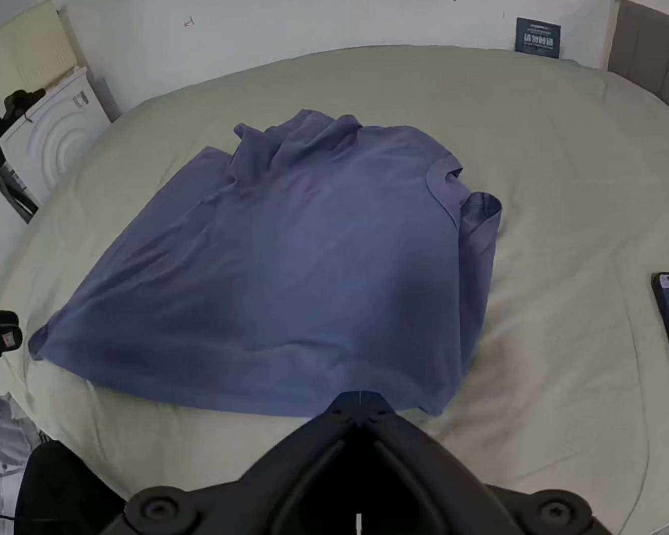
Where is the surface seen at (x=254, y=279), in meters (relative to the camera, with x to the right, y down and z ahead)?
(-0.076, 0.011, 0.267)

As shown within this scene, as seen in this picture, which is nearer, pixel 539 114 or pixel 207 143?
pixel 539 114

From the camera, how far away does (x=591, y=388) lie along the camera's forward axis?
15.1cm

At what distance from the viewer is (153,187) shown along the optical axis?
437mm

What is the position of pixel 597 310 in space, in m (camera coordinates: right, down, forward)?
(0.231, 0.039, 0.182)

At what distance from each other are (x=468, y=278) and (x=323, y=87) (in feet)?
1.75

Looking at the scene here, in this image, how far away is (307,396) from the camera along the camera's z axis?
19.4cm

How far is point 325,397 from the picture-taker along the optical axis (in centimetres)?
18.8

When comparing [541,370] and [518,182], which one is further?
[518,182]

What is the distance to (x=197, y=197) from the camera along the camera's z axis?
36.8cm

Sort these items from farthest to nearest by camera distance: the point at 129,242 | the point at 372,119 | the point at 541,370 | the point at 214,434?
the point at 372,119 > the point at 129,242 > the point at 214,434 > the point at 541,370

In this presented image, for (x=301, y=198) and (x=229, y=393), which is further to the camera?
(x=301, y=198)

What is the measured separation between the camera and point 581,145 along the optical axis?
0.29 metres

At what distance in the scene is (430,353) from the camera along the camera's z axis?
0.19 meters

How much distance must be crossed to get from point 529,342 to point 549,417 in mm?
62

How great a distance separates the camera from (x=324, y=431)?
0.08 meters

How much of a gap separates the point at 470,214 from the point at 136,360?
13.93 inches

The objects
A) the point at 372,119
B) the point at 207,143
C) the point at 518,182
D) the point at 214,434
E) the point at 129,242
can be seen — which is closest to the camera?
the point at 214,434

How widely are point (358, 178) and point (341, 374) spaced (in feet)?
0.69

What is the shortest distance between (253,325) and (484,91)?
551 mm

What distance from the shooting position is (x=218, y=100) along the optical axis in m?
0.65

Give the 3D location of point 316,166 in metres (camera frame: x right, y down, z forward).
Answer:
(-0.024, -0.123, 0.338)

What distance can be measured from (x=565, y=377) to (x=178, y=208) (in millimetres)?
476
